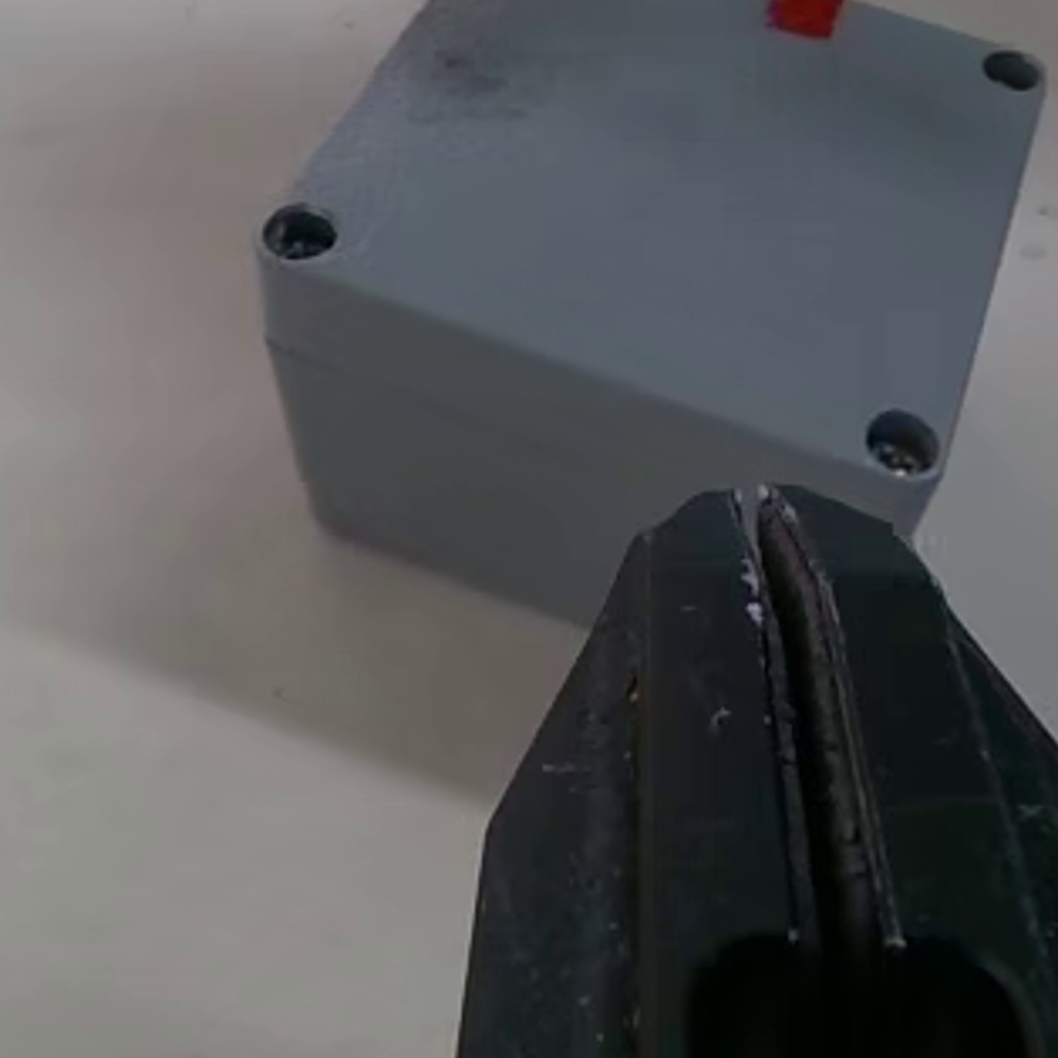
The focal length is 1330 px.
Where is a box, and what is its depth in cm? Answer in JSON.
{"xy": [641, 240], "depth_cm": 14.3}
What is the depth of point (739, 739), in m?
0.067
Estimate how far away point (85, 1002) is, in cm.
14.3
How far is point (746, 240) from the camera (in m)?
0.145
